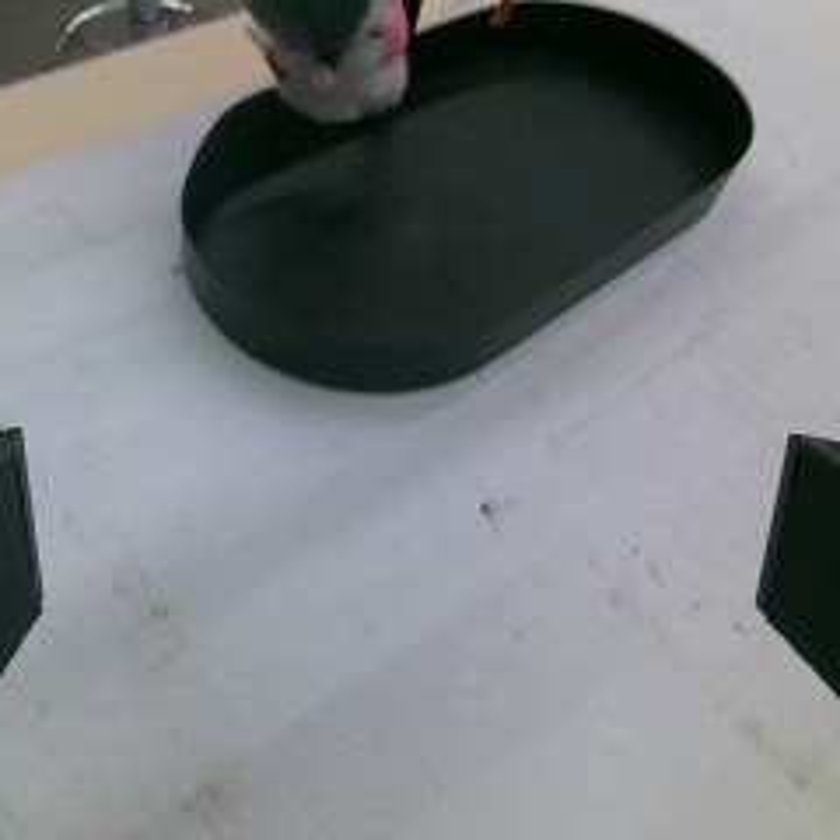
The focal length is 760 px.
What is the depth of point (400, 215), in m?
0.34
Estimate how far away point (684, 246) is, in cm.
35.1
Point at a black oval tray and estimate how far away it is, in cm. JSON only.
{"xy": [397, 236], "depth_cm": 32.9}
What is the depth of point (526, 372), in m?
0.30
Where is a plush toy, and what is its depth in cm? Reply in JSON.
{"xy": [334, 43], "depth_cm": 27.2}
